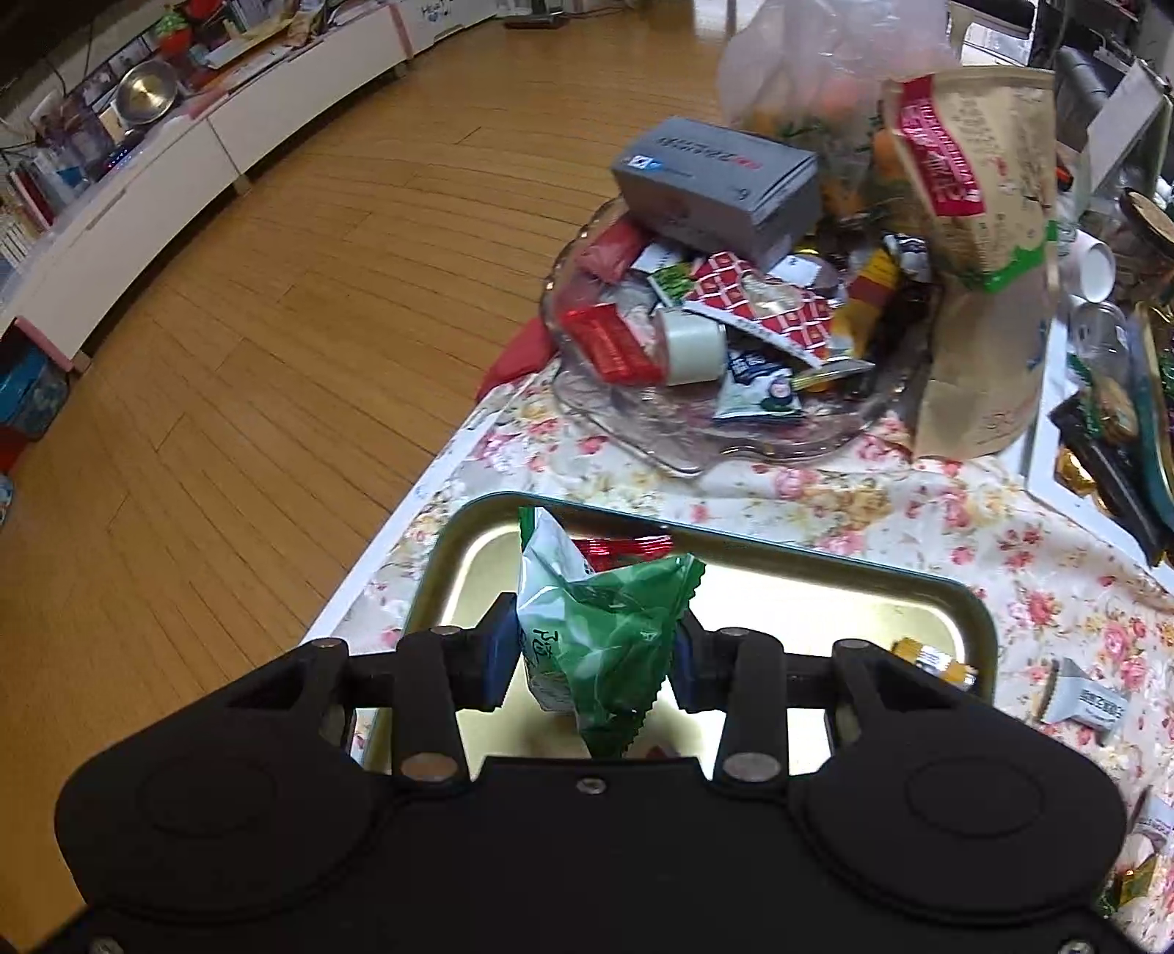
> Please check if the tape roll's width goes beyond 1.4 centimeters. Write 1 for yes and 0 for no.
1
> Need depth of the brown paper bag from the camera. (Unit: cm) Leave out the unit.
19.7
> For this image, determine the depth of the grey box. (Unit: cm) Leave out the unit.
28.1
